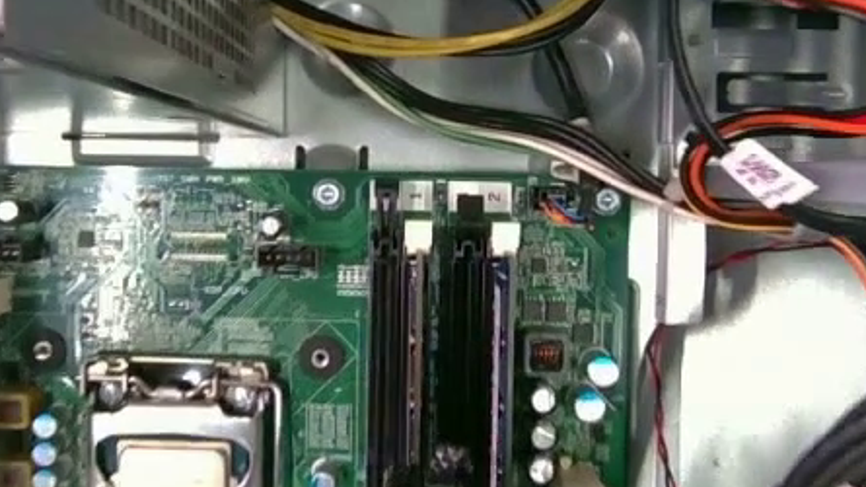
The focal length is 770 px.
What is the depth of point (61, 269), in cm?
20.6
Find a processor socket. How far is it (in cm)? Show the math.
Position in the image: (185, 429)
Opposite edges: (90, 478), (281, 478)
Apparent span = 281 − 90 = 191 px
Physical span ≈ 5.0 cm
Distance = focal length × physical span / apparent span = 770 × 5.0 / 191 = 20.2 cm
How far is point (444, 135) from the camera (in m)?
0.208
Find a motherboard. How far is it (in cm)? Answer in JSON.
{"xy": [51, 388], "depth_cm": 20.6}
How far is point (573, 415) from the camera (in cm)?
19.5
